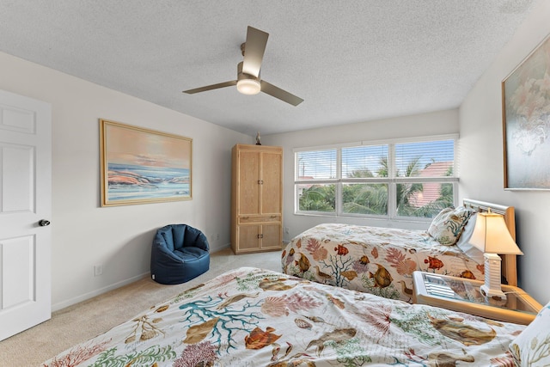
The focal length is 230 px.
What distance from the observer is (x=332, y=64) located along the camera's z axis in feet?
7.16

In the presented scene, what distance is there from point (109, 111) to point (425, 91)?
3898 mm

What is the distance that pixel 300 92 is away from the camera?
2.85m

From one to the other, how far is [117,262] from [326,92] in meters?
3.38

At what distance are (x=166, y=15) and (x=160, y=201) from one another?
246 cm

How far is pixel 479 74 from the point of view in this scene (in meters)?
2.38

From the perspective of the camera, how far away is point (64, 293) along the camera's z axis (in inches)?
93.6

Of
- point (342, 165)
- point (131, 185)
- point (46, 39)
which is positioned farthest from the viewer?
point (342, 165)

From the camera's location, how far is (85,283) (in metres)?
2.55

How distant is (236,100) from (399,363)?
3085 millimetres

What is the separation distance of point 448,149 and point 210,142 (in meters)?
4.01

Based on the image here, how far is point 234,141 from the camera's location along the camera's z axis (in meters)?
4.84

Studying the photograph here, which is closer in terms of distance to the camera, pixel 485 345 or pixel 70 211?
pixel 485 345

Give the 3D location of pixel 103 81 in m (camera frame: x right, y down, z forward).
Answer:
(-1.92, -1.14, 2.55)

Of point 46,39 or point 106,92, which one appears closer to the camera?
point 46,39

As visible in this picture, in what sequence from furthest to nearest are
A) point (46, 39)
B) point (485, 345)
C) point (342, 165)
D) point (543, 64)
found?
1. point (342, 165)
2. point (46, 39)
3. point (543, 64)
4. point (485, 345)

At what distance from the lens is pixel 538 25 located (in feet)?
4.83

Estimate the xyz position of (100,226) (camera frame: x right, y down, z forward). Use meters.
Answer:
(-2.07, 0.51, 2.70)

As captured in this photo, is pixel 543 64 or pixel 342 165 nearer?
pixel 543 64

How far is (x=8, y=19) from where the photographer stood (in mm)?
1609

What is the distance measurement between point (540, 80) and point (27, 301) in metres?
4.23

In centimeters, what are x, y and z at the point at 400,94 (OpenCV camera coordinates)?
(161, -114, 291)

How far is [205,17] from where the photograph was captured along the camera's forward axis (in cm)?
159
